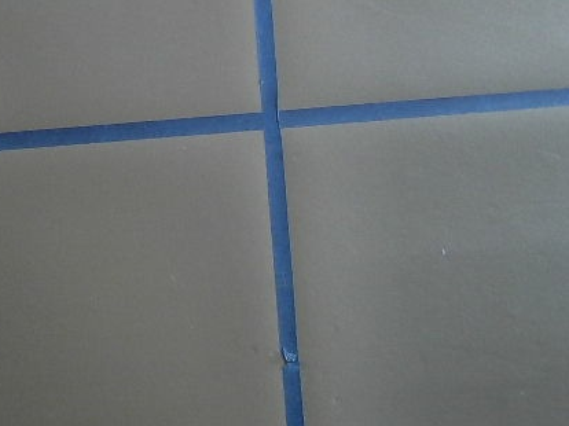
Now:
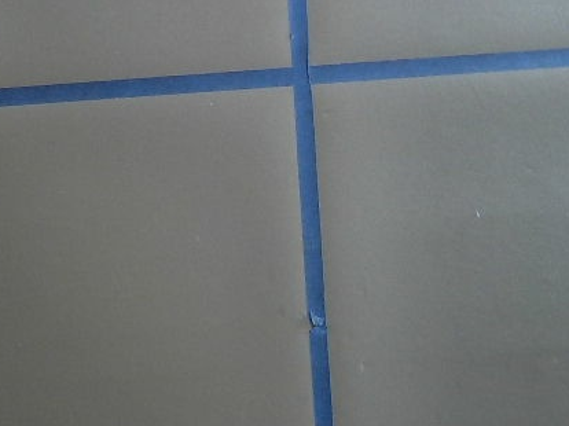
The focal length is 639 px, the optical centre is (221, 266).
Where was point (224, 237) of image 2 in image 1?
[199, 276]
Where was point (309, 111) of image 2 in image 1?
[279, 154]
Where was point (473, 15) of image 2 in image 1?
[435, 61]
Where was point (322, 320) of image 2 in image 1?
[294, 356]
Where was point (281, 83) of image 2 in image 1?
[251, 127]
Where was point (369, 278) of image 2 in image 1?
[339, 314]
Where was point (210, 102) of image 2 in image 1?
[184, 146]
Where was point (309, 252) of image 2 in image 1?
[281, 289]
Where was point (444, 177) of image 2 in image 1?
[410, 216]
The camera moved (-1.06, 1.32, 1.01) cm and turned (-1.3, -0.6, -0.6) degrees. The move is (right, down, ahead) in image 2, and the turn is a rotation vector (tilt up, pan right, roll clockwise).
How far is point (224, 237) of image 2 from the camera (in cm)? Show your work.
In image 1: (199, 276)
Lens distortion: small
Without the rotation = (199, 276) rotated by (1.3, 0.6, 0.6) degrees = (206, 261)
Shift in y = 261 − 237 = 24 px
Pixels from centre = 261 − 266 = -5 px
Depth = (focal length × move down − pixels from centre × move ahead) ÷ shift = (639 × 1.32 − (-5) × 1.01) ÷ 24 = (843.48 − (-5.05)) ÷ 24 = 848.53 ÷ 24 = 35.4 cm
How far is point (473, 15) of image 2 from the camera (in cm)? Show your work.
In image 1: (435, 61)
Lens distortion: small
Without the rotation = (435, 61) rotated by (1.3, 0.6, 0.6) degrees = (446, 46)
Shift in y = 46 − 15 = 31 px
Pixels from centre = 46 − 266 = -220 px
Depth = (focal length × move down − pixels from centre × move ahead) ÷ shift = (639 × 1.32 − (-220) × 1.01) ÷ 31 = (843.48 − (-222.2)) ÷ 31 = 1065.68 ÷ 31 = 34.4 cm
